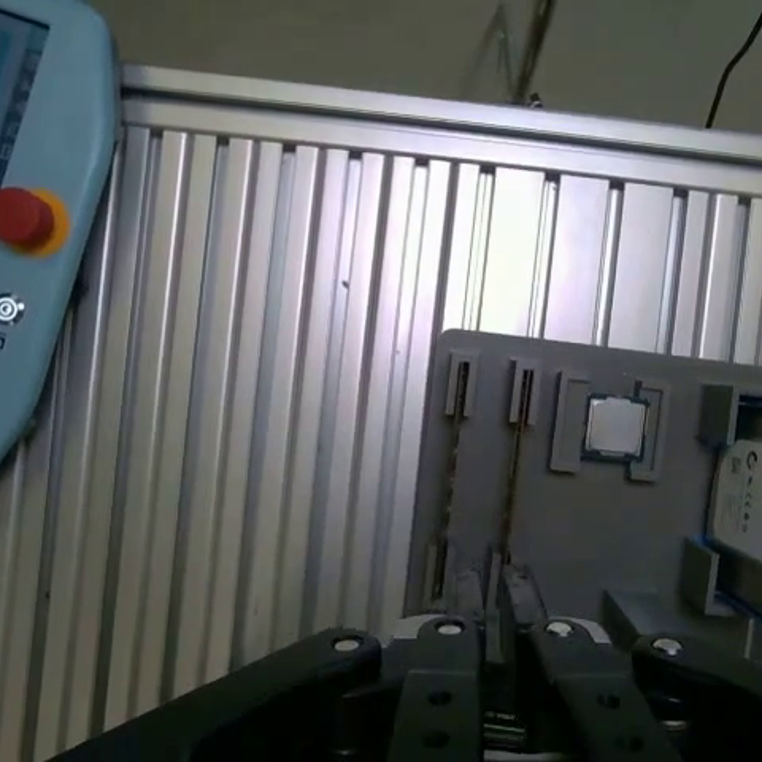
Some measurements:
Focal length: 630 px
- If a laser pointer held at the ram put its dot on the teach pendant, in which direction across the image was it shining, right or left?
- left
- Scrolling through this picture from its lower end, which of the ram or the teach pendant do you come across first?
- the ram
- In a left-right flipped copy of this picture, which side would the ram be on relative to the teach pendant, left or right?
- left
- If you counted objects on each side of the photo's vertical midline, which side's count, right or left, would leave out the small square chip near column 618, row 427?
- left
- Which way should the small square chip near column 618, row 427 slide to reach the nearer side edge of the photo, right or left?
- right
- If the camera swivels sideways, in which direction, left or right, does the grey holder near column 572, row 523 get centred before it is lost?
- right
